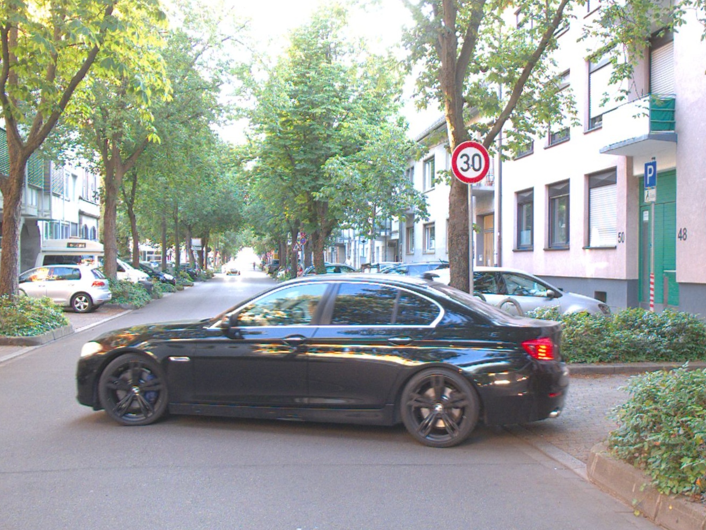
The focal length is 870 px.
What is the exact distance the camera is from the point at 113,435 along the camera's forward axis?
25.4ft

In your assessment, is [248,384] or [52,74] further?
[52,74]

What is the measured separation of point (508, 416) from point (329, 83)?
2989 cm

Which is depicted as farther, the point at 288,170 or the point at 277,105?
the point at 288,170

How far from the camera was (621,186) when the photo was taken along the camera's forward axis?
2140 cm

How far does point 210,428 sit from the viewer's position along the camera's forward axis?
8144 millimetres

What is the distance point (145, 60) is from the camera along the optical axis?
18225 millimetres

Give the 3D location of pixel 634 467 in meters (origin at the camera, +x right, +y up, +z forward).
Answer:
(1.94, -1.32, 5.91)

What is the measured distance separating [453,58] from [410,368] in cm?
603

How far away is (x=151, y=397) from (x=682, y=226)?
44.4 feet

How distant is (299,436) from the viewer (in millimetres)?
7764

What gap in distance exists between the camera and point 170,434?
25.4 feet

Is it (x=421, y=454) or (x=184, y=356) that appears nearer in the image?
(x=421, y=454)

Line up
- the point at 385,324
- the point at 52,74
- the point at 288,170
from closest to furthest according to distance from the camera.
1. the point at 385,324
2. the point at 52,74
3. the point at 288,170

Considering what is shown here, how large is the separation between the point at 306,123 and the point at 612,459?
30259 mm

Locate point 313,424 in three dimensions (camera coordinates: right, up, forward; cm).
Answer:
(-37, -146, 833)

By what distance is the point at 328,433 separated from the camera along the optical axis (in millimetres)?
7986

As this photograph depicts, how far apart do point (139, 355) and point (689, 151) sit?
1372cm

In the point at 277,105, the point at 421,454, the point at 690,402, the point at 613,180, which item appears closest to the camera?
the point at 690,402

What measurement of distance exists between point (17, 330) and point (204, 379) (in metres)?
10.4

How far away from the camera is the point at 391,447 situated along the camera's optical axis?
295 inches

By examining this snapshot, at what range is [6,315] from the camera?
17292 millimetres

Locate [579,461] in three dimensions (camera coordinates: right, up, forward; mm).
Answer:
(1808, -1491, 6896)
